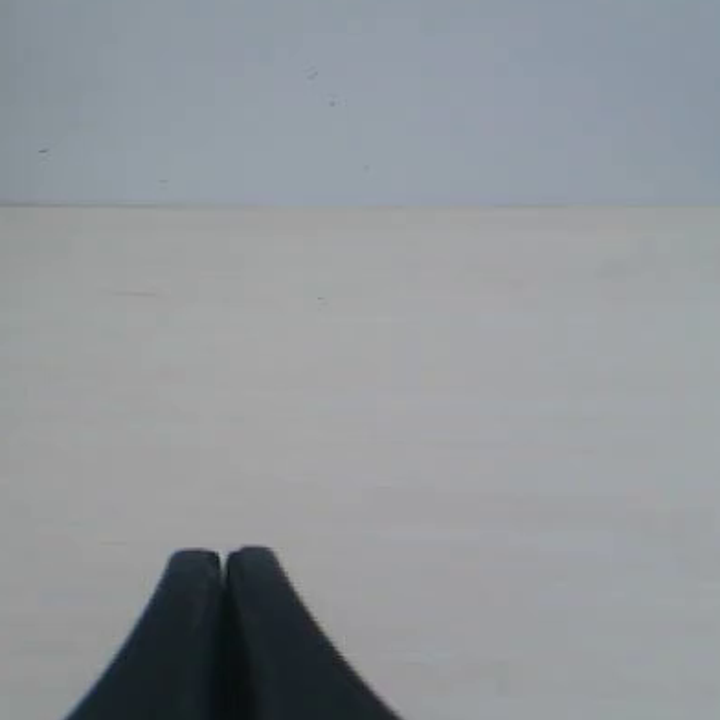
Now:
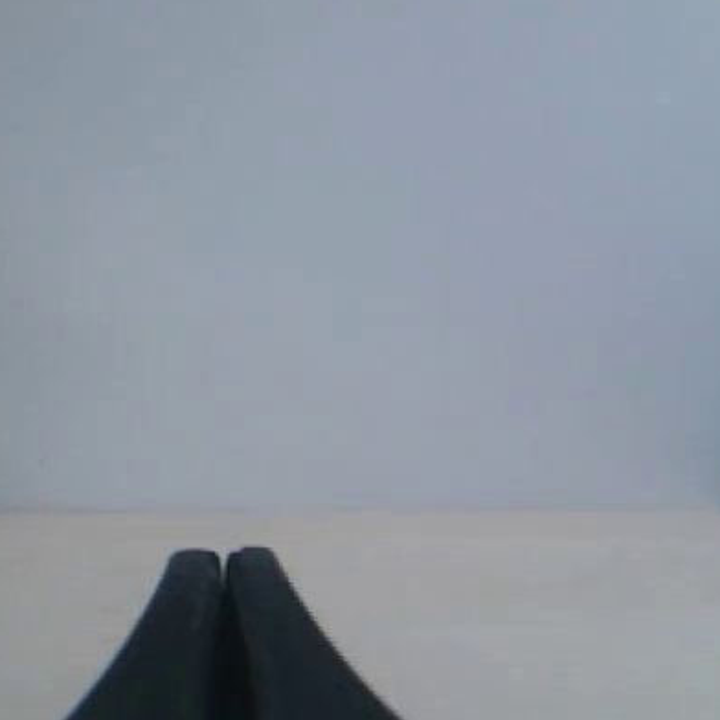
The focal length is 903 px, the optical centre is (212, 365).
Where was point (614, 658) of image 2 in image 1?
[630, 346]
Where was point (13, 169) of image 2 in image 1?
out of view
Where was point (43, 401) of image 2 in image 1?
[41, 81]
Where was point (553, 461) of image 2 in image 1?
[590, 154]
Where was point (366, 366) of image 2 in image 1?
[397, 43]
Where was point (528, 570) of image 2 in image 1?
[549, 265]
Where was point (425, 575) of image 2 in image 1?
[442, 270]
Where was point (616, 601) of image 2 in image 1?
[638, 294]
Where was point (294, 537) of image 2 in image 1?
[309, 232]
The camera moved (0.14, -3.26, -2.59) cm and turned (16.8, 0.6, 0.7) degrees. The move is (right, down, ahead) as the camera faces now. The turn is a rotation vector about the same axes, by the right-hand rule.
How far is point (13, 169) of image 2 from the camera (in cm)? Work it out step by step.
In image 1: out of view, so can't triangulate
Depth ≈ 63.4 cm
